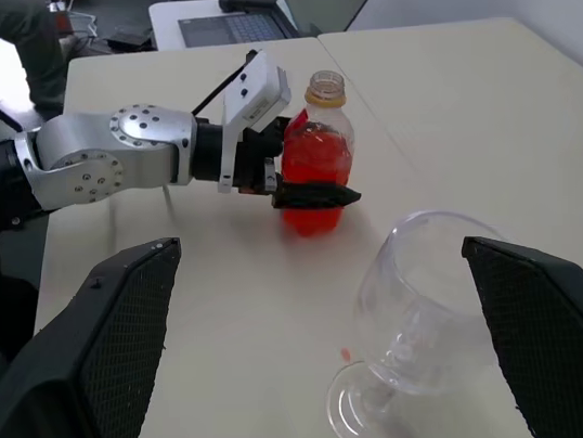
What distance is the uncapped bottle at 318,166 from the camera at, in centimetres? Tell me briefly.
About 33.7 cm from the camera.
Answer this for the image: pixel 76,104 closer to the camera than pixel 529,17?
Yes.
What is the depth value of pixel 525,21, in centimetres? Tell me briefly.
Estimated at 77.4 cm.
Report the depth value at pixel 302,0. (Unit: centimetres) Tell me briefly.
Close to 100.5 cm.
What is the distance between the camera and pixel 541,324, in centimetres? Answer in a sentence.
Its depth is about 7.7 cm.
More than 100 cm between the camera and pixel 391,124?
No.
